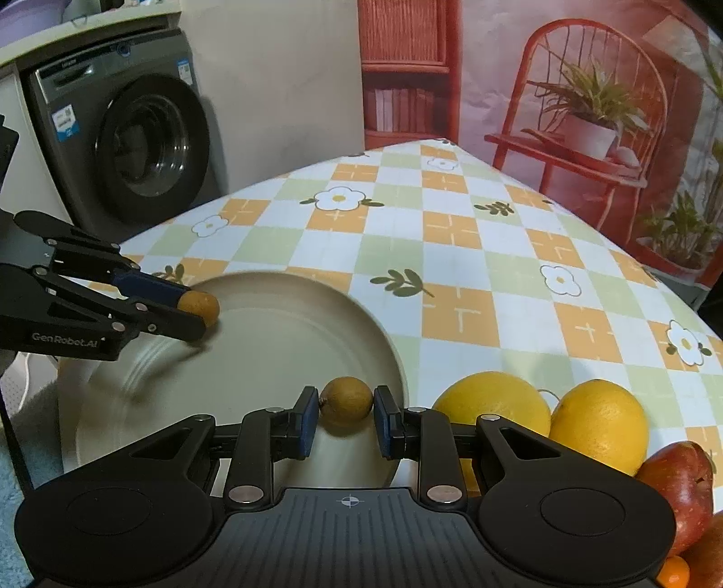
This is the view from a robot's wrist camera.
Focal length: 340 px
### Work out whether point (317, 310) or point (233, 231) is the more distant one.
Point (233, 231).

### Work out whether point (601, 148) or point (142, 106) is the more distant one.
Point (142, 106).

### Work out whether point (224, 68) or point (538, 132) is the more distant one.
Point (224, 68).

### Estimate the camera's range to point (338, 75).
83.6 cm.

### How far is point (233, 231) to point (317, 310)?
15.9 cm.

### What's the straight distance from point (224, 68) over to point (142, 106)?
32.0 cm.

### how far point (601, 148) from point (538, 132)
16.7 cm.

